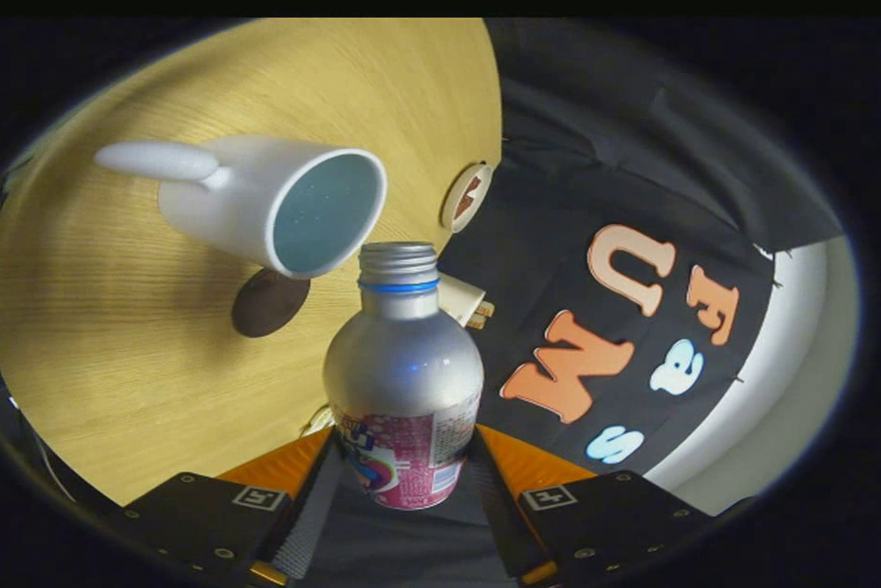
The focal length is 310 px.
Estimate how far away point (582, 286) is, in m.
0.682
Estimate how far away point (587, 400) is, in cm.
68.6
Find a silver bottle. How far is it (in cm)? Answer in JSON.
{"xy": [401, 366], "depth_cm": 10.2}
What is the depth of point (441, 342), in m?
0.108
